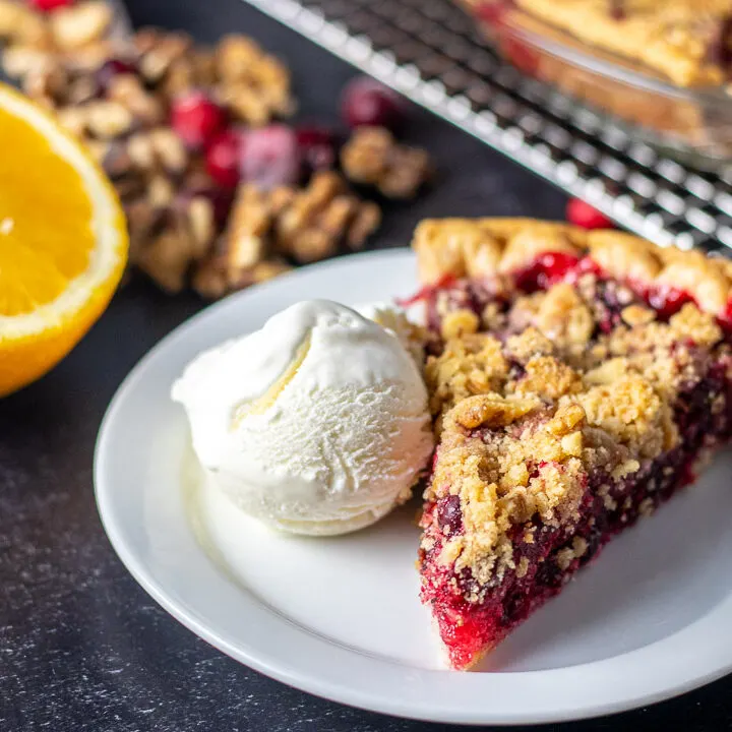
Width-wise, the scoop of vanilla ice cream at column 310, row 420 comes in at 0.06 m.
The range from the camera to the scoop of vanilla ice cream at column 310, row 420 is 0.34 m.
